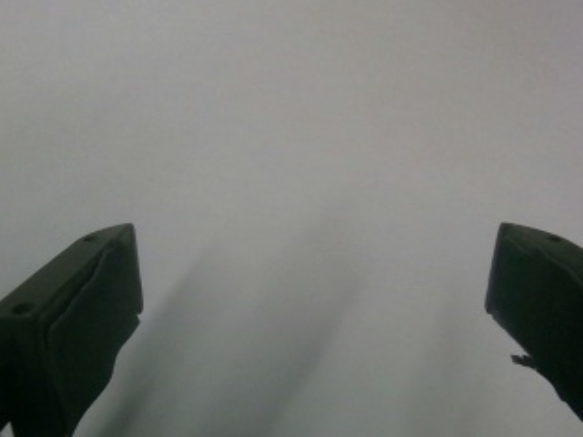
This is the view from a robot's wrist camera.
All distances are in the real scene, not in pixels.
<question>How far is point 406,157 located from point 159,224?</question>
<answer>103 millimetres</answer>
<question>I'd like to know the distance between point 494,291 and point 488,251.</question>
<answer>74 millimetres</answer>
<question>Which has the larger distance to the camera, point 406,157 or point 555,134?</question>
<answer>point 555,134</answer>
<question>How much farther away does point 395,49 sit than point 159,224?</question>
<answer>68 millimetres</answer>
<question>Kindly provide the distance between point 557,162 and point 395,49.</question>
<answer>92 millimetres</answer>
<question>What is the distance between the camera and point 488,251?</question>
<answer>158 millimetres</answer>
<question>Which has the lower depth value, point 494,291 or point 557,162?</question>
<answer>point 494,291</answer>
